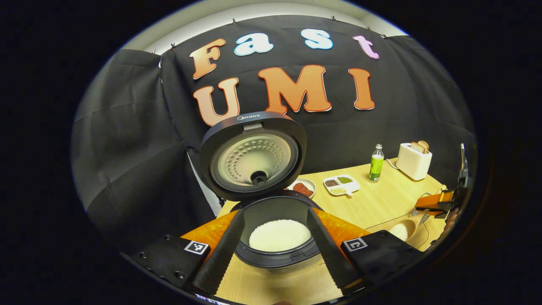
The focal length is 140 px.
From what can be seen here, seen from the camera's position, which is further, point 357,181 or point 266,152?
point 357,181

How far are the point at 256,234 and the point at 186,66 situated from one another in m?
1.16

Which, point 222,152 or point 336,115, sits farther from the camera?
point 336,115

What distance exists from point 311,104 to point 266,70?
325mm

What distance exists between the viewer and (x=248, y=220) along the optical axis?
1.122ft

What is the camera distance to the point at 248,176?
340mm

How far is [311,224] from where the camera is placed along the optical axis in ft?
0.39

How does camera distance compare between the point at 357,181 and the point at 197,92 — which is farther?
the point at 197,92

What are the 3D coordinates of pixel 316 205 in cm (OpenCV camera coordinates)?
(11.8, 14.5, 31.1)

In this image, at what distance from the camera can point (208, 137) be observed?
0.704 ft

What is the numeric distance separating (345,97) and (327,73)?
0.593ft

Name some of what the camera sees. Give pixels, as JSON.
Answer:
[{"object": "rice cooker", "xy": [277, 250]}]

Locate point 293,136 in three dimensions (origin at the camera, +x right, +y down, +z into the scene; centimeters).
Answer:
(4.5, -4.4, 26.3)

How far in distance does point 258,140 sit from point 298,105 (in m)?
0.49

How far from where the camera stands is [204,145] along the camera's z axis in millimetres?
217

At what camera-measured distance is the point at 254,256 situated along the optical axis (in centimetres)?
19.4

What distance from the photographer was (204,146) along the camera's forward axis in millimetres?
218

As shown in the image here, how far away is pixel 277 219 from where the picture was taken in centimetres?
39.4
